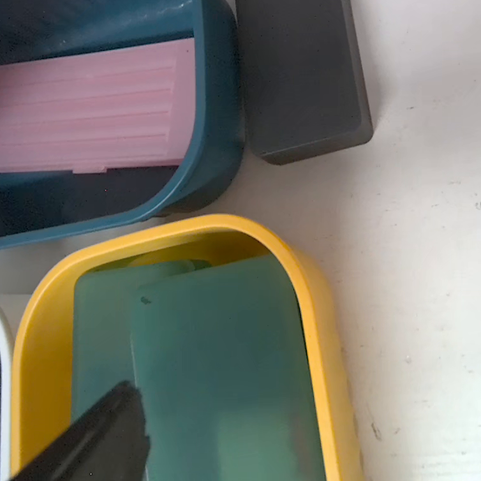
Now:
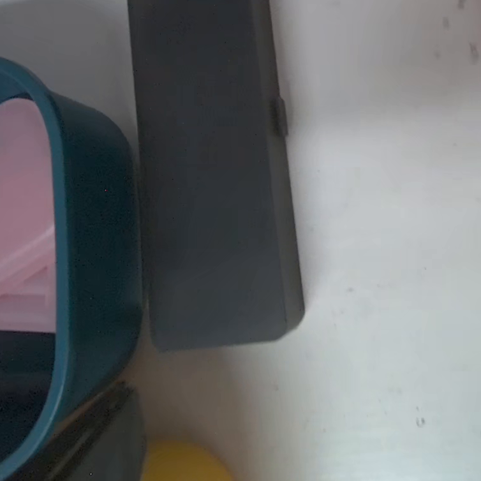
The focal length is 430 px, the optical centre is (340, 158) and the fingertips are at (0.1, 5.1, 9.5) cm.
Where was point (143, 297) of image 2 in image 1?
[241, 137]
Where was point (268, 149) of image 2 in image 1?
out of view
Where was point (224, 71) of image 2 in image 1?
out of view
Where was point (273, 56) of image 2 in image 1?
out of view
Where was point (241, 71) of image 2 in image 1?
out of view
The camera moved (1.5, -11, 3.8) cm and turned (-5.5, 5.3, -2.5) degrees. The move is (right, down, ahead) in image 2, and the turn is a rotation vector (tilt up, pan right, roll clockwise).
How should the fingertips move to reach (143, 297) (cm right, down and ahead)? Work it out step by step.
Match in image 1: (241, 137)
Lens distortion: small
Corrected for the turn = (241, 137) rotated by (5.5, -5.3, 2.5) degrees = (199, 89)
Parallax in y = 89 - 297 = -208 px
Pixels from centre = 89 - 158 = -69 px
Depth = (focal length * move down - pixels from centre * move ahead) / parallax = (430 * (-11) - (-69) * 3.8) / (-208) = (-4730 - (-262.2)) / (-208) = -4467.8 / (-208) = 21.5 cm
Right of the camera ~ -9.9 cm
Down from the camera ~ 6.5 cm
From the fingertips = (right, down, depth) - fingertips = (-9.9, 6.5, 21.5) - (0.1, 5.1, 9.5) = (-10.0, 1.4, 12.0) cm
Between the fingers? no
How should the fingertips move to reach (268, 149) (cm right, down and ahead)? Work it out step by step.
Match in image 1: out of view, so can't triangulate
Depth ~ 20.0 cm
Right of the camera = (x - centre x) * depth / focal length = (268 - 340) * 20.0 / 430 = -3.3 cm
Down from the camera = (y - centre y) * depth / focal length = (149 - 158) * 20.0 / 430 = -0.4 cm
From the fingertips = (right, down, depth) - fingertips = (-3.3, -0.4, 20.0) - (0.1, 5.1, 9.5) = (-3.4, -5.5, 10.5) cm
Between the fingers? no
